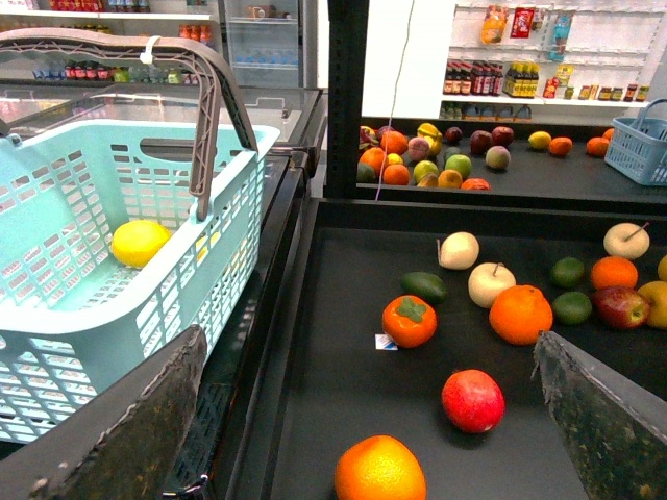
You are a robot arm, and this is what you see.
- To pick up the red apple, how wide is it across?
1: 0.020 meters
2: 0.039 meters
3: 0.077 meters
4: 0.010 meters
- 3
- What depth does the camera see the yellow lemon at?
1: 0.919 meters
2: 1.594 meters
3: 0.529 meters
- 3
- Distance of the yellow lemon at (139,241) relative to the red apple at (473,400)?
1: 0.472 meters
2: 2.240 meters
3: 1.028 meters
- 1
